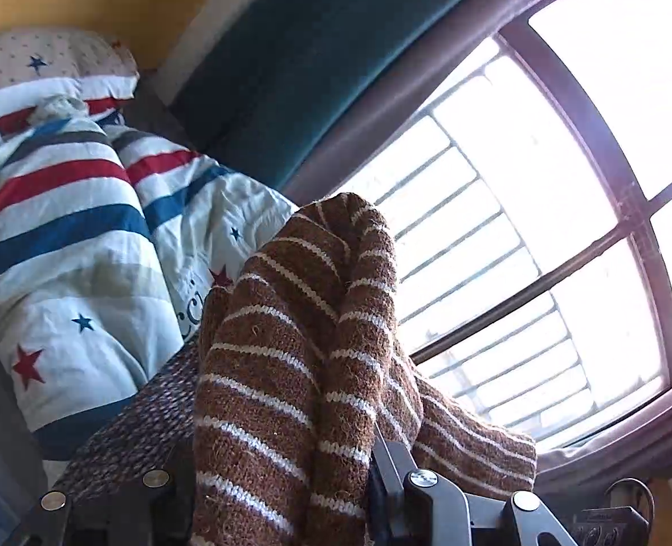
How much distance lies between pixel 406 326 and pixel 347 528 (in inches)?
48.32

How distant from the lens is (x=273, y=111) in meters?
0.71

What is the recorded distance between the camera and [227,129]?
0.77m

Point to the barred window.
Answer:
(551, 216)

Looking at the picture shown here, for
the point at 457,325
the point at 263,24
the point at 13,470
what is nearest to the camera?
the point at 13,470

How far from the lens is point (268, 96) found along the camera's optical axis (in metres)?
0.71

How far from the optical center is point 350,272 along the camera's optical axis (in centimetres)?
11.4

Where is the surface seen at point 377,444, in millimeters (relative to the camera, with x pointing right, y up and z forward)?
(12, -46, 86)

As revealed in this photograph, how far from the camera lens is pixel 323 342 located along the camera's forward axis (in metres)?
0.10

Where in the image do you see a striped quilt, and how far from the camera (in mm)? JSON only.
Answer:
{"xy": [66, 250], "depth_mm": 266}

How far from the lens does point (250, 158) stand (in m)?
0.77

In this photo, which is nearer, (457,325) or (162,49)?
(162,49)

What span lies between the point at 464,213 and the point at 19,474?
121.0cm

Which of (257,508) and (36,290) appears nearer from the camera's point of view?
(257,508)

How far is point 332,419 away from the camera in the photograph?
80mm

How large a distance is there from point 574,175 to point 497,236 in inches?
13.67

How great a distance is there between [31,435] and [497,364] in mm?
1355

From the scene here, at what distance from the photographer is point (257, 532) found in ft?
0.19

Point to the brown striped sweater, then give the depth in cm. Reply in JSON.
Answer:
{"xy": [294, 444], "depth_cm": 7.6}

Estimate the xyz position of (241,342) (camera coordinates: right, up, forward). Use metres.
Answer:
(-0.025, -0.018, 0.088)
